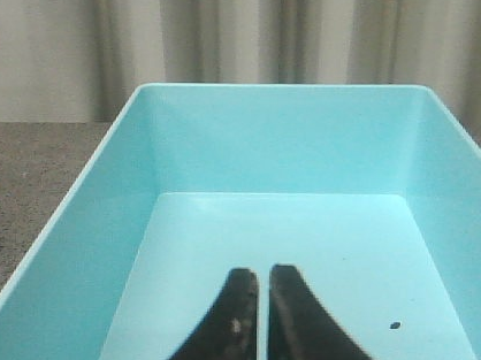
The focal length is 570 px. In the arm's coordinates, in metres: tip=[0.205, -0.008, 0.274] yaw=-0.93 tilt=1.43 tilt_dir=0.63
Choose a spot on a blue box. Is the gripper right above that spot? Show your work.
Blue box: at (360, 185)
Where the gripper would land: below the picture
Gap right in the picture ≈ 0.102 m
Gap up in the picture ≈ 0.341 m
Picture right, in the arm's axes = (cos(yaw), sin(yaw)) = (cos(-0.93), sin(-0.93)) = (0.598, -0.802)
Picture up, in the arm's axes = (-sin(yaw), cos(yaw)) = (0.802, 0.598)
Move = gap right * picture right + gap up * picture up = 0.102 * (0.598, -0.802) + 0.341 * (0.802, 0.598) = (0.334, 0.122) m
New position = tip + move = (0.205, -0.008) + (0.334, 0.122) = (0.539, 0.114) m
Length of the move = sqrt(0.334^2 + 0.122^2) = 0.356 m
Lined up (within 0.02 m)? 0.356 >= 0.02, so no
